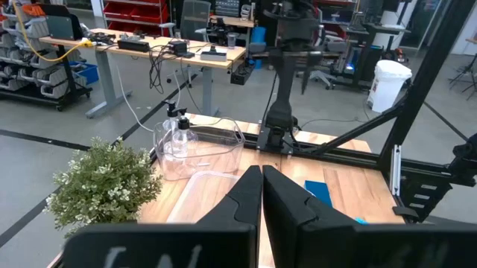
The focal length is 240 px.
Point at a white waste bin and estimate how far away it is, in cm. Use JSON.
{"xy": [393, 73], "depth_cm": 293.3}
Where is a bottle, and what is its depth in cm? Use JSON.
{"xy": [184, 137], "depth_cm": 65.7}
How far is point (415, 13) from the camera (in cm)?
382.4
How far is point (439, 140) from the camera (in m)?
2.76
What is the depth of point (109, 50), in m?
2.06
